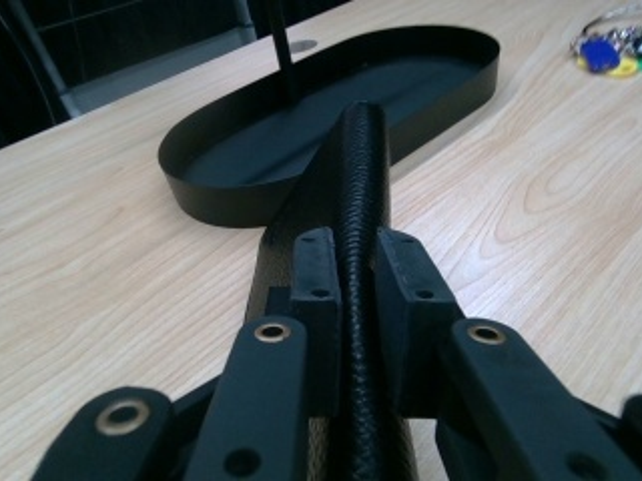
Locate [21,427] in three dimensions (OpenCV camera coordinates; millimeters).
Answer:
(-130, 81, 184)

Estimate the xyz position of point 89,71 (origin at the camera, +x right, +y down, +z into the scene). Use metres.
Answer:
(-0.862, -0.631, 1.591)

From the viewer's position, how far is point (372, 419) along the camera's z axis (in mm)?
79

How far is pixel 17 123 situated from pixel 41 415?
5.777 feet

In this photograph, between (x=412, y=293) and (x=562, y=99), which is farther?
(x=562, y=99)

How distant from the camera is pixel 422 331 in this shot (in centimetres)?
7.6

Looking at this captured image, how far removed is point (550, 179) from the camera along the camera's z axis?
10.11 inches

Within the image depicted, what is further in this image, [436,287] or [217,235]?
[217,235]

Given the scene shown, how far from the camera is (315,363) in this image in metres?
0.078

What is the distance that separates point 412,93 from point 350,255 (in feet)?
1.013

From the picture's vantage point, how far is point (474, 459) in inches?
2.59

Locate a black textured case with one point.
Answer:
(358,181)

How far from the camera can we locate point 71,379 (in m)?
0.200

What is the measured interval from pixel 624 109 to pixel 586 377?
8.90 inches

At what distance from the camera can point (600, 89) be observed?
1.079 ft

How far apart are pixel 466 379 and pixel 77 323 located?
224 millimetres

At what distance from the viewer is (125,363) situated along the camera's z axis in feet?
0.666

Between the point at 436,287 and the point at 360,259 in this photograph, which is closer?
the point at 436,287
